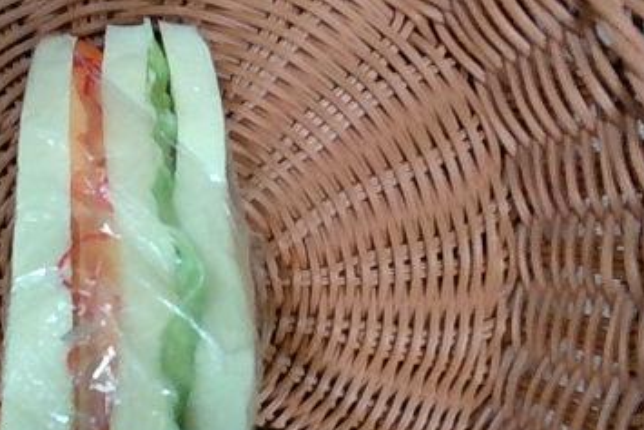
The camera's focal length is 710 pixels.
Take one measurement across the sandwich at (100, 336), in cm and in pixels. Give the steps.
Real size: about 4.8 cm
Opposite edges: (6, 335), (255, 338)
Size in the image = sqrt((255 - 6)^2 + (338 - 335)^2) = 249 px
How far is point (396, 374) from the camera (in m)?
0.22
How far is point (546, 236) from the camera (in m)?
0.20
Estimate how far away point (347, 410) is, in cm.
22.2
